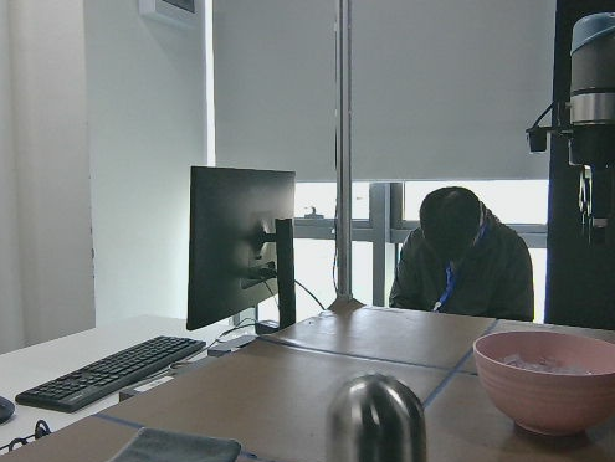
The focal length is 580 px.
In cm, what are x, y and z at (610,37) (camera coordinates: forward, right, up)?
(79.5, 42.6, 27.2)

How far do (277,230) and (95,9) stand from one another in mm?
1537

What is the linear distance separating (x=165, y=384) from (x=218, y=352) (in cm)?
44.8

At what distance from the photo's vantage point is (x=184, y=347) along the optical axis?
56.47 inches

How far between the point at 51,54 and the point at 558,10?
6.464 feet

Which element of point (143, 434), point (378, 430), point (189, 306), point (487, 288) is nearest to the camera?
point (378, 430)

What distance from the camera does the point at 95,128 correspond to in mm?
2373

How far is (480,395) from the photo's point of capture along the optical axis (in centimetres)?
85.0

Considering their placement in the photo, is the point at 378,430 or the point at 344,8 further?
the point at 344,8

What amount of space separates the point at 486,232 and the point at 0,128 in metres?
1.99

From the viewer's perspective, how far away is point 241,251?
129.2 cm

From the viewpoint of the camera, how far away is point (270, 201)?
1.42 metres

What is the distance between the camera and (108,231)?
8.078 ft

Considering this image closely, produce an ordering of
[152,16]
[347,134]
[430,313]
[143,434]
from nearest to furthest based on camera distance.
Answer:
1. [143,434]
2. [430,313]
3. [347,134]
4. [152,16]

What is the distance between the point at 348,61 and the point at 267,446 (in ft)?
3.40

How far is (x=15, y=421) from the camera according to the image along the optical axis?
3.449 feet

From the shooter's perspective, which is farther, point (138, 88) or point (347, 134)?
point (138, 88)

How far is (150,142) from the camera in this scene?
266.5 cm

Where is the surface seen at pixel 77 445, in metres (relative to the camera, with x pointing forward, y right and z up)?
(0.717, -0.281, -0.262)

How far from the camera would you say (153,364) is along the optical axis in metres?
1.31

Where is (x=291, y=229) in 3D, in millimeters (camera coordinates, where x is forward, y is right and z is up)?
(1338, -37, 4)

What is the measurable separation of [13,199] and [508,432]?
7.794 ft

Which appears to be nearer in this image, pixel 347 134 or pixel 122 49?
pixel 347 134
